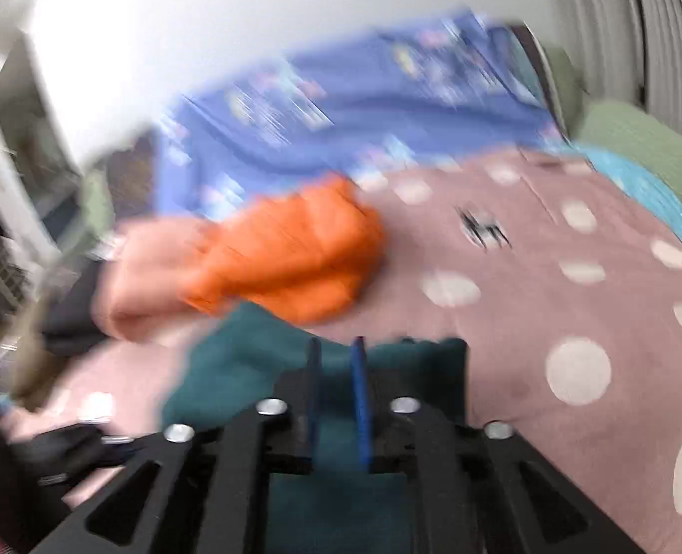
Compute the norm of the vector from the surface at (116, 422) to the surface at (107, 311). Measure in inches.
approximately 6.7 inches
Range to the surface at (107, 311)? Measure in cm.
approximately 37.1 centimetres
